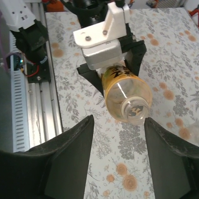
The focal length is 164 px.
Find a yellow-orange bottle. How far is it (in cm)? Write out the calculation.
Pixel: (124, 89)
Opposite edges: (110, 114), (138, 77)
Apparent size = sqrt((138 - 110)**2 + (114 - 77)**2) = 46 px
Actual size ~ 5.9 cm
Distance from the camera = focal length * actual size / apparent size = 164 * 5.9 / 46 = 21.0 cm
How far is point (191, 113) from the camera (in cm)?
57.8
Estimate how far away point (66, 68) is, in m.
0.579
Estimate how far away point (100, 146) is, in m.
0.475
